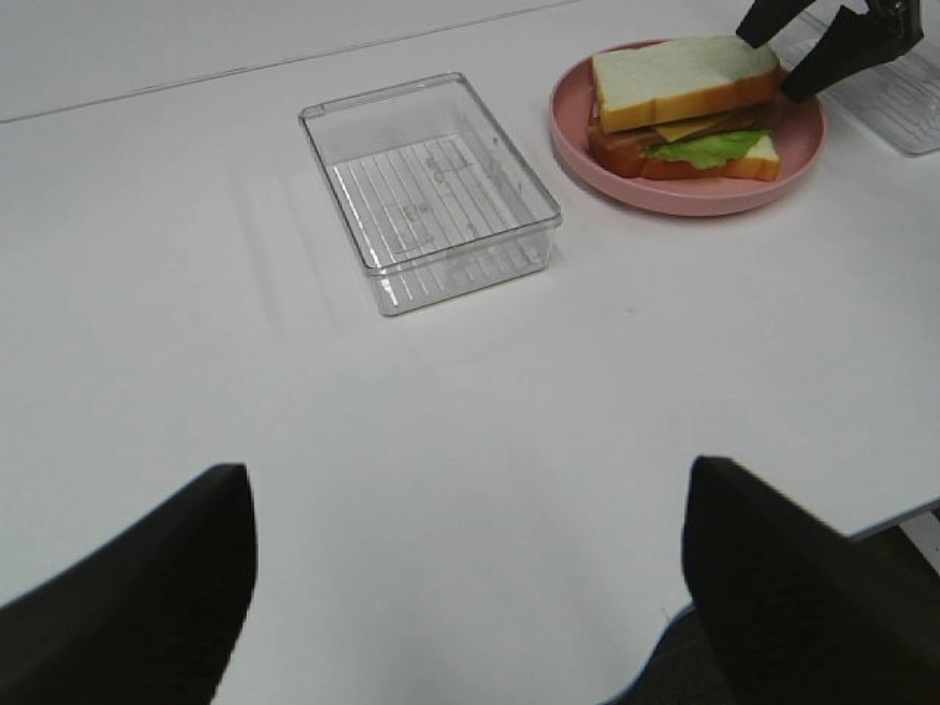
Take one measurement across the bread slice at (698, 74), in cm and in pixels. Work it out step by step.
Physical size ≈ 13.7 cm
Edges: (596, 94), (777, 60)
Size in pixels = √((777 - 596)² + (94 - 60)²) = 184 px
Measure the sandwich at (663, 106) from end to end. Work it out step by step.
Physical size ≈ 14.5 cm
Edges: (595, 105), (779, 108)
Size in pixels = √((779 - 595)² + (108 - 105)²) = 184 px
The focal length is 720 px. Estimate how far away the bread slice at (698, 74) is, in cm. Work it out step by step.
Depth = focal length × physical size / size in pixels = 720 × 13.7 / 184 = 53.6 cm
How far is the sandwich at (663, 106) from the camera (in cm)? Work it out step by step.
Depth = focal length × physical size / size in pixels = 720 × 14.5 / 184 = 56.7 cm
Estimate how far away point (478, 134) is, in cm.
56.1
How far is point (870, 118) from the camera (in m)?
0.597
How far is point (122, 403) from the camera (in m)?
0.435
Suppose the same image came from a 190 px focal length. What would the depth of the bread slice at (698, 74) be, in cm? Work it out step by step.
Depth = focal length × physical size / size in pixels = 190 × 13.7 / 184 = 14.1 cm
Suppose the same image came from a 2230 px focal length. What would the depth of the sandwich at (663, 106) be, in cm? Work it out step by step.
Depth = focal length × physical size / size in pixels = 2230 × 14.5 / 184 = 175.7 cm
